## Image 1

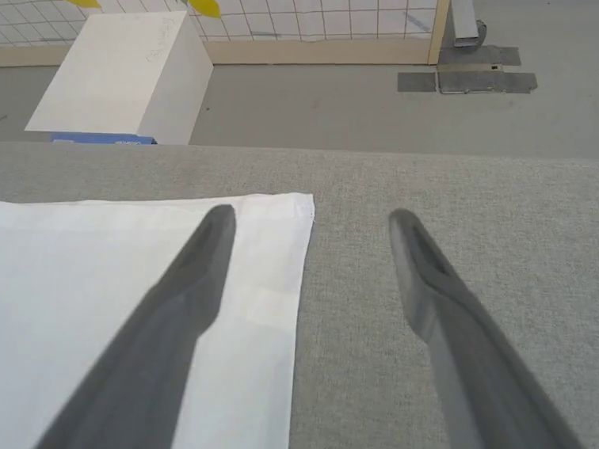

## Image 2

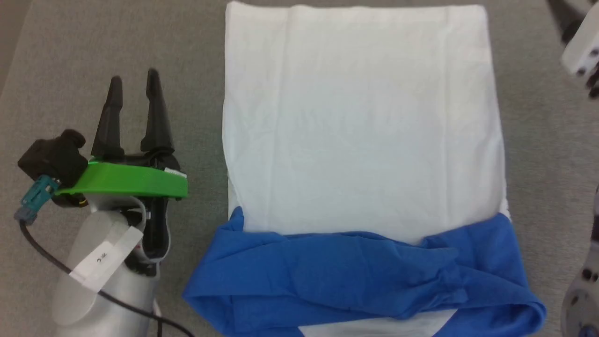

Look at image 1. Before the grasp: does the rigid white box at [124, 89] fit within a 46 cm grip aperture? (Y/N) Y
